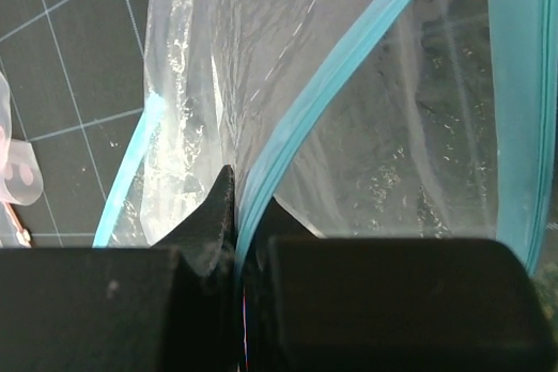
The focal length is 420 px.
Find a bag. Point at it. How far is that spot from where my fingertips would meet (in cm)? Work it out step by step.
Where the fingertips would meet: pixel (241, 177), depth ≈ 14.9 cm
Bag: pixel (429, 9), depth ≈ 21.2 cm
Forward = object depth - fingertip depth = 21.2 - 14.9 = 6.3 cm
Right of the fingertips ≈ 9.4 cm
Down from the fingertips ≈ -7.8 cm
Straight-line distance = sqrt(forward^2 + right^2 + down^2) = sqrt(6.3^2 + 9.4^2 + (-7.8)^2) = 13.7 cm
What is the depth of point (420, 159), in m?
0.232
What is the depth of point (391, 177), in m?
0.243
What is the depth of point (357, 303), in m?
0.031
